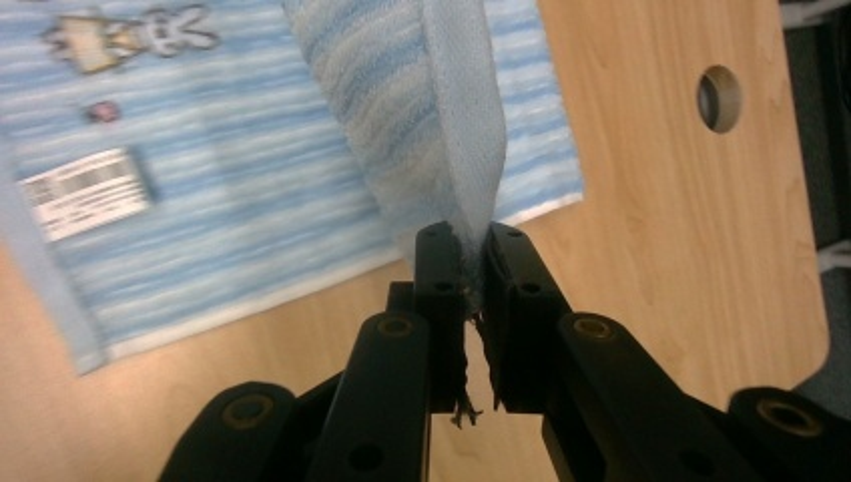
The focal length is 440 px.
open gripper how much for the label near column 87, row 189 (inches)?
1.1 inches
How far into the scene is the label near column 87, row 189, counting from the camera (inches)?
7.1 inches
